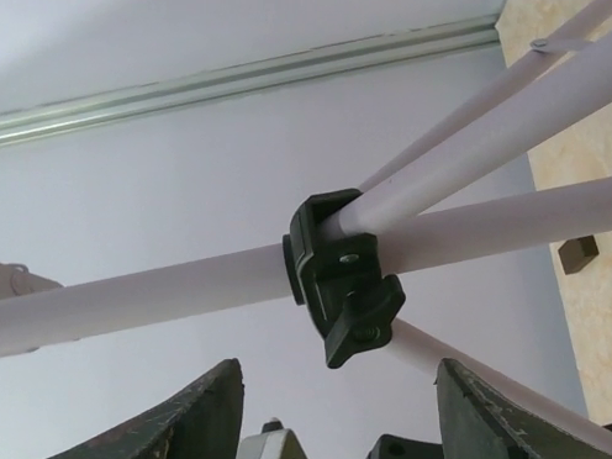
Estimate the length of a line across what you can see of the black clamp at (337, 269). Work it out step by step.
Physical size ~ 5.1 cm
Opposite edges: (307, 199), (373, 349)
Size in pixels = sqrt((373 - 307)**2 + (349 - 199)**2) = 164 px
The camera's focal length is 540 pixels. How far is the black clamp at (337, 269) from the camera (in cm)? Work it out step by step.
Distance = focal length * physical size / size in pixels = 540 * 5.1 / 164 = 16.8 cm
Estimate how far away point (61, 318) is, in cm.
18.5
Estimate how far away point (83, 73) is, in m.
0.66
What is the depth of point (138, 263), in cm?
70.8
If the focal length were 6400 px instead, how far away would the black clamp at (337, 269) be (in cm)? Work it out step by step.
Distance = focal length * physical size / size in pixels = 6400 * 5.1 / 164 = 199.0 cm
